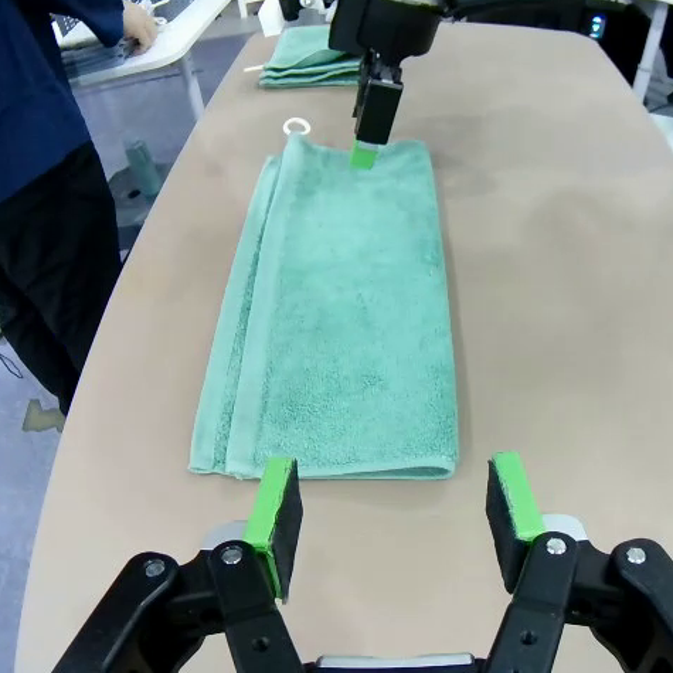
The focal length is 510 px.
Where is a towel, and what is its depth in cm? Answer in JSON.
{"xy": [330, 369], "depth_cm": 37.0}
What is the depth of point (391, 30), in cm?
36.0
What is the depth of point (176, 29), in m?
0.851
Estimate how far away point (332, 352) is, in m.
0.378
